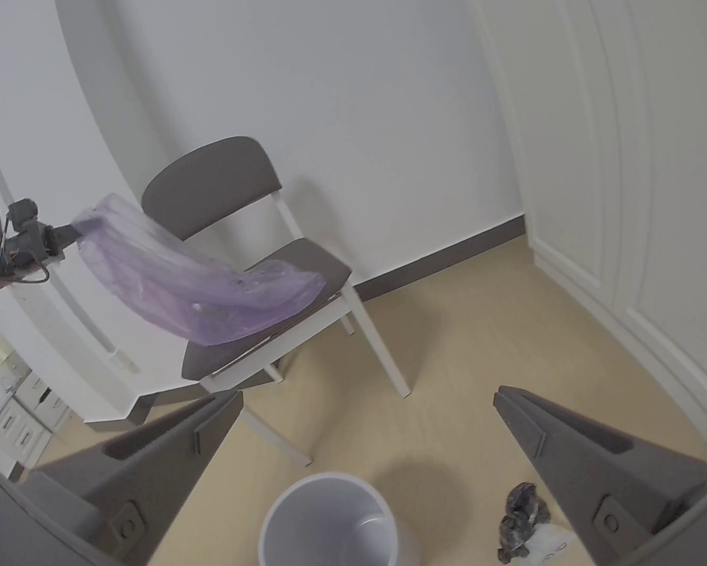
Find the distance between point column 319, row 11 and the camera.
616 mm

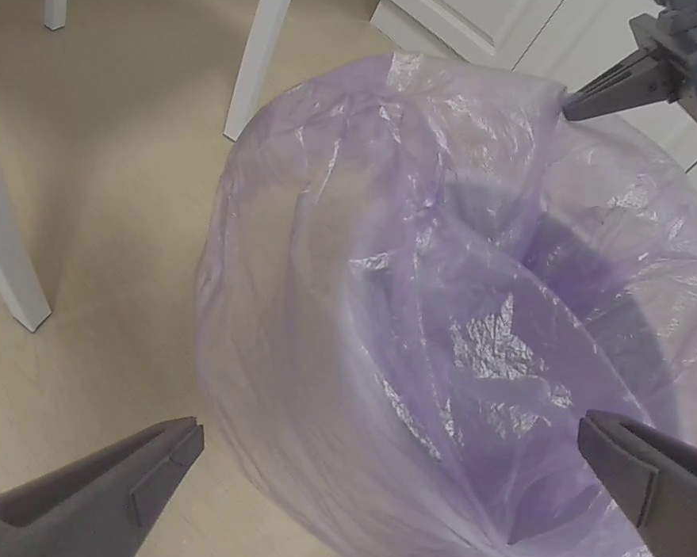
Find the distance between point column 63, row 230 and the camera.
367 mm

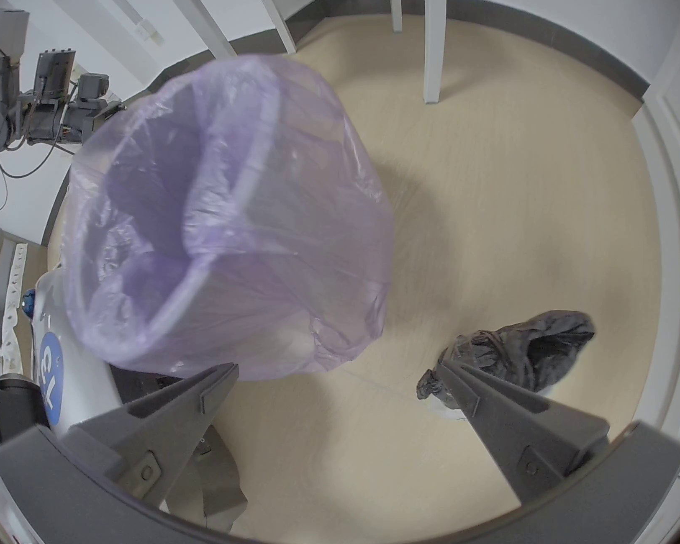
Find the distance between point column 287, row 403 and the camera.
294 mm

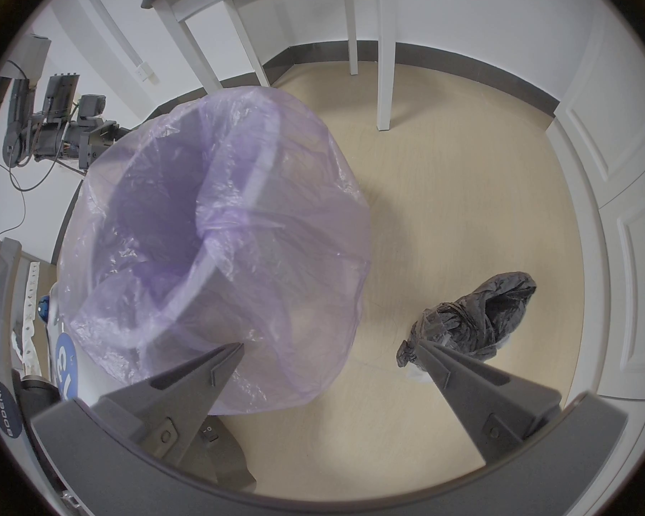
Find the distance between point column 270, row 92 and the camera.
109 mm

